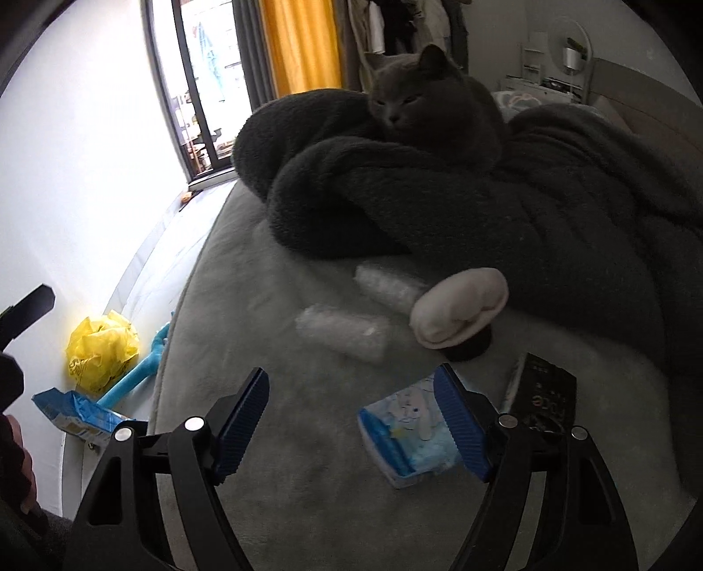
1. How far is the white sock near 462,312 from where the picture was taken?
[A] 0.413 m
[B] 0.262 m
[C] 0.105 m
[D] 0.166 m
D
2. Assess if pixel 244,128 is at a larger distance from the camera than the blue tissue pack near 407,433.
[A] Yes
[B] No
A
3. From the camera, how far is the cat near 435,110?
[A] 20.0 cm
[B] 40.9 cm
A
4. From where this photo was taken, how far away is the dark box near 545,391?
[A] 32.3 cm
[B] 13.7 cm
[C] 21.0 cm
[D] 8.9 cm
B
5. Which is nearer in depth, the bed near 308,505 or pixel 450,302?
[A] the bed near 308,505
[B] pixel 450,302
A
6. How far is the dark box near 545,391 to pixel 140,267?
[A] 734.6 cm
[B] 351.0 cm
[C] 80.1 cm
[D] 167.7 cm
D
